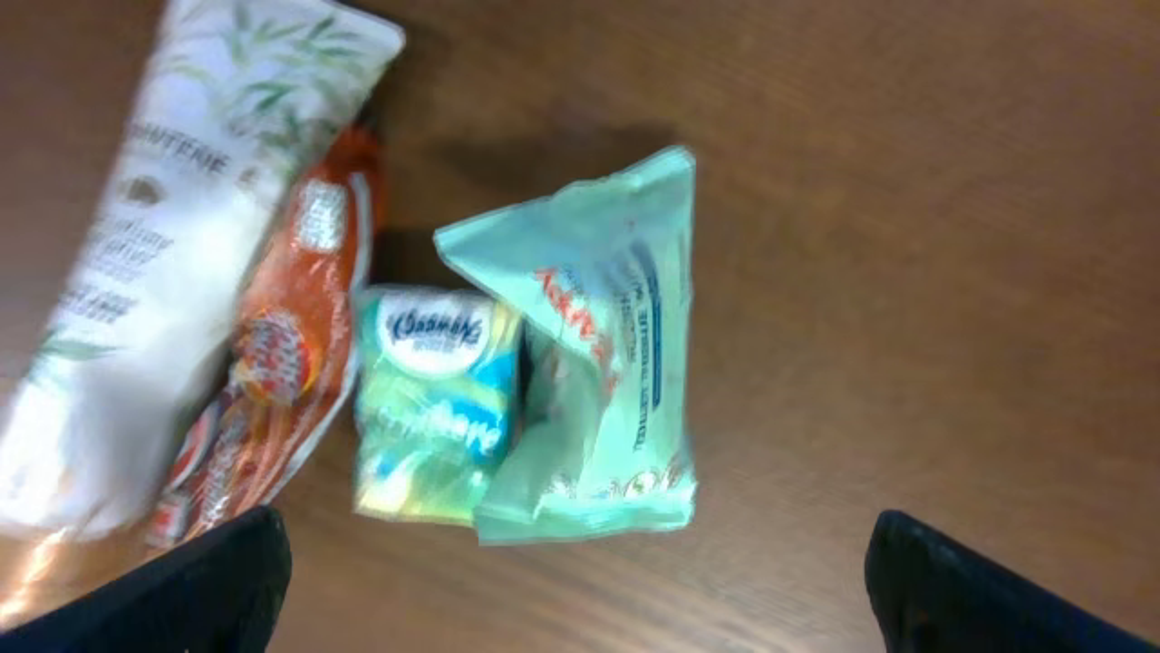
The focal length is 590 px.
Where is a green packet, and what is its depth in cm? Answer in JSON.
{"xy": [577, 254], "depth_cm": 16.8}
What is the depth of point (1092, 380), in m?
0.21
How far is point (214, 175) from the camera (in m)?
0.17
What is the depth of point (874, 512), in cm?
21.8
